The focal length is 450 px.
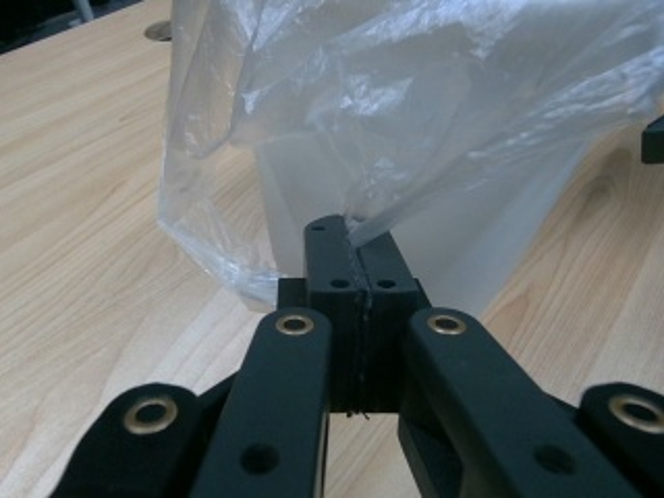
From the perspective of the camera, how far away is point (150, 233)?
25.3 cm

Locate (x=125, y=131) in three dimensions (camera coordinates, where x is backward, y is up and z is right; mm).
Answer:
(-318, 85, -150)

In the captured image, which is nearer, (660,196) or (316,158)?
(316,158)

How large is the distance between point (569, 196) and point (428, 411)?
252mm

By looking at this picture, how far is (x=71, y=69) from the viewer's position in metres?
0.378

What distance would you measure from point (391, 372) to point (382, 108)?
82mm

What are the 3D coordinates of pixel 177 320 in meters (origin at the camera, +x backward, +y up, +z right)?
(-0.215, -0.035, -0.075)

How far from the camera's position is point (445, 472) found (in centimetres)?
6.9

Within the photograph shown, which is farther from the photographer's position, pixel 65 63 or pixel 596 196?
pixel 65 63

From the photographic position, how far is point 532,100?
0.414ft

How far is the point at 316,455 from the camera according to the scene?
5.1 centimetres

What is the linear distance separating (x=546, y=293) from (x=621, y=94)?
13.3 cm

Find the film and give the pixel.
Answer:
(407, 125)

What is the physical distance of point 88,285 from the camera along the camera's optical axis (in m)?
0.228

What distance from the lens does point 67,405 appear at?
0.186m

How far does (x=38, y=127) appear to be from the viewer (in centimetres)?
32.0

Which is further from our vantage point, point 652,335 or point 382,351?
point 652,335

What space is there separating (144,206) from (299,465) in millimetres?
249
